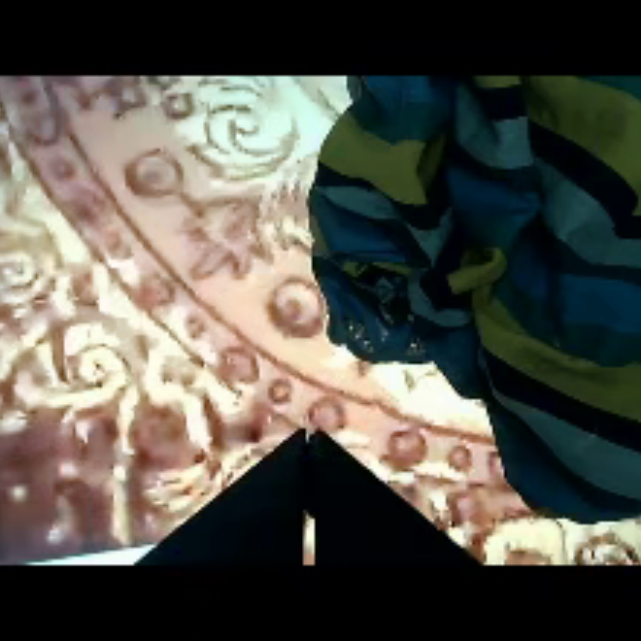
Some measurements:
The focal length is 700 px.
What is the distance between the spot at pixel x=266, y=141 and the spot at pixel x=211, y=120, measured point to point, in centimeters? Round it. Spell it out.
Three centimetres.

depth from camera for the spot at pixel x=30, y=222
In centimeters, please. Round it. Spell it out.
Thirty-eight centimetres.

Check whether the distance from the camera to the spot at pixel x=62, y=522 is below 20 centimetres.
No.

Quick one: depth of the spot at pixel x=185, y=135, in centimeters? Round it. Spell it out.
Thirty-nine centimetres.

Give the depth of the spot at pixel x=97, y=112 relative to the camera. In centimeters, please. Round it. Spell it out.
Thirty-nine centimetres.

